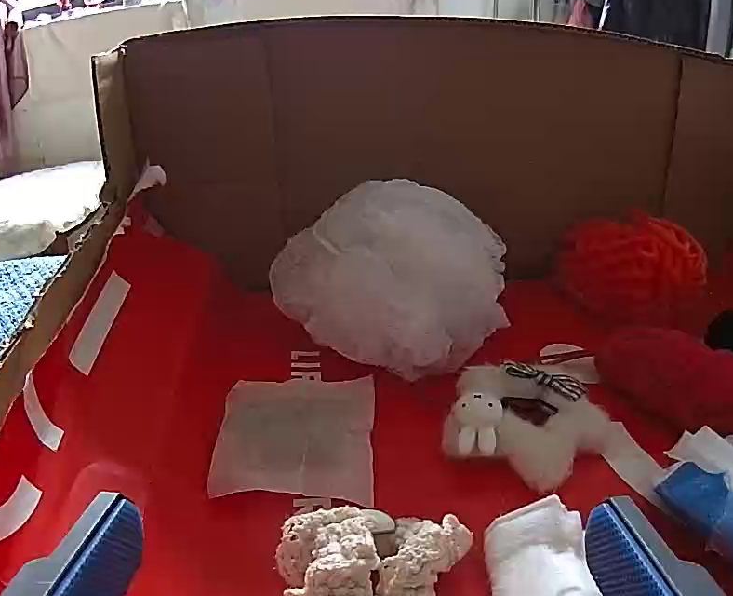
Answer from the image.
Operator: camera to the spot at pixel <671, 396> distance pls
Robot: 7.9 in.
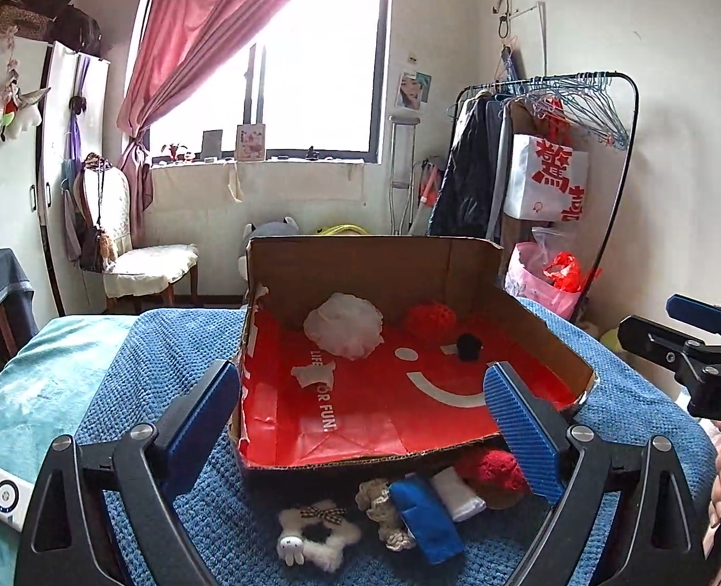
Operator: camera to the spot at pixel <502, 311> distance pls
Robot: 17.6 in.
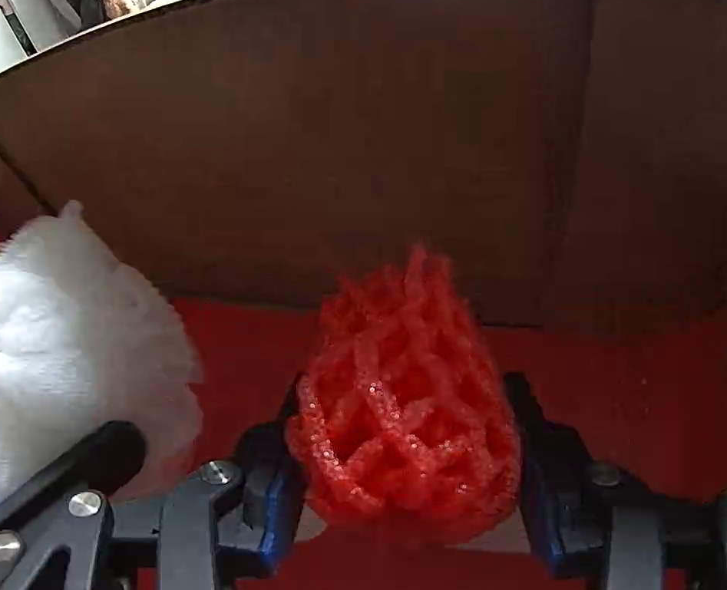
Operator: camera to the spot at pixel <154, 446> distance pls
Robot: 4.4 in.
